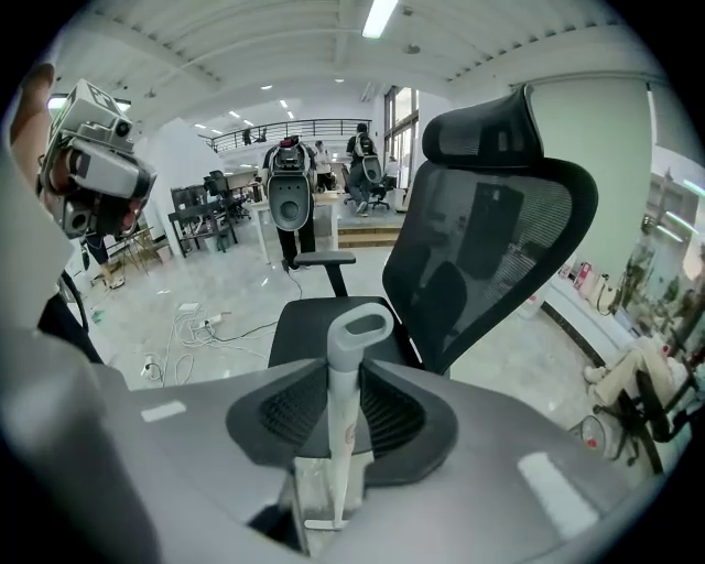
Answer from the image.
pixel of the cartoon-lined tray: Not in frame
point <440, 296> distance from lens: 0.383 m
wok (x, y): No wok in this image
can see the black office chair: Yes
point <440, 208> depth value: 0.405 m
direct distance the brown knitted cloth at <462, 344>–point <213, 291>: Not in the image
